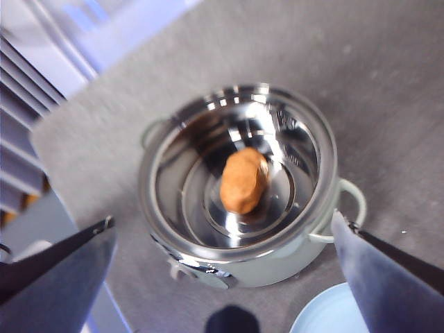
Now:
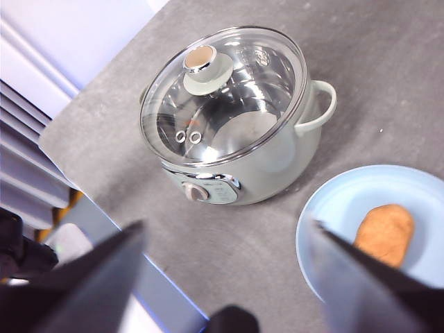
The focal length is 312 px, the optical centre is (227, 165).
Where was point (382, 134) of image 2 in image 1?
[404, 236]
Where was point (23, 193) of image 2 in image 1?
[14, 157]
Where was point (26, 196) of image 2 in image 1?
[17, 161]
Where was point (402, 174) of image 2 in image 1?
hidden
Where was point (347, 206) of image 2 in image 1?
[347, 318]
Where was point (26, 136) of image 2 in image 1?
[25, 102]
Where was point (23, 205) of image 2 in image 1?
[13, 170]
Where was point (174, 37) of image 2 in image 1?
[196, 46]
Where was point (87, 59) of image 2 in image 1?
[102, 33]
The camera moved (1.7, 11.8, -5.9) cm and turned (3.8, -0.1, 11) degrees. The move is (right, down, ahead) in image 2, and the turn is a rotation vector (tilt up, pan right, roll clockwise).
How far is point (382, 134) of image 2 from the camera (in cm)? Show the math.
Same point in image 1: (404, 236)
Lens distortion: small
With the camera's turn undone = (404, 236) rotated by (-3.8, 0.1, -11) degrees = (420, 222)
Parallax in y = 222 - 134 = 88 px
Pixels from centre = 222 - 165 = 57 px
Depth = (focal length * move down - pixels from centre * move ahead) / parallax = (312 * 11.8 - 57 * (-5.9)) / 88 = (3681.6 - (-336.3)) / 88 = 4017.9 / 88 = 45.7 cm
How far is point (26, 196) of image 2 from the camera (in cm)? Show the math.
Same point in image 1: (17, 161)
Lens distortion: small
With the camera's turn undone = (17, 161) rotated by (-3.8, 0.1, -11) degrees = (22, 222)
Parallax in y = 222 - 196 = 26 px
Pixels from centre = 222 - 165 = 57 px
Depth = (focal length * move down - pixels from centre * move ahead) / parallax = (312 * 11.8 - 57 * (-5.9)) / 26 = (3681.6 - (-336.3)) / 26 = 4017.9 / 26 = 154.5 cm
